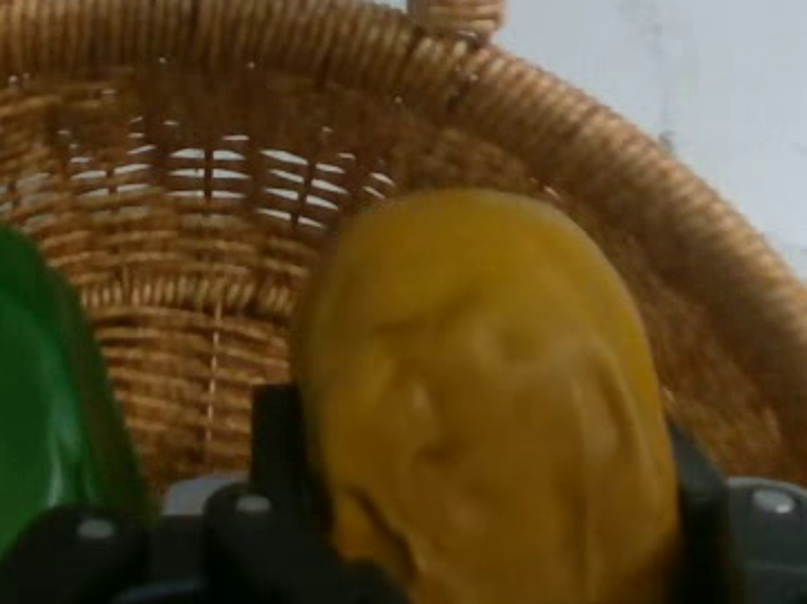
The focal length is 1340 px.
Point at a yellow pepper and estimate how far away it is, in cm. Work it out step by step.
Position in the image: (476, 374)
Opposite edges: (316, 466), (662, 402)
Apparent size = sqrt((662 - 316)^2 + (466 - 402)^2) = 352 px
Real size: about 3.9 cm
Depth = focal length * real size / apparent size = 1340 * 3.9 / 352 = 14.8 cm
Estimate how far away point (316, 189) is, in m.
0.292
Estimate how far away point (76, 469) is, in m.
0.236
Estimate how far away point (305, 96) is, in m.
0.270
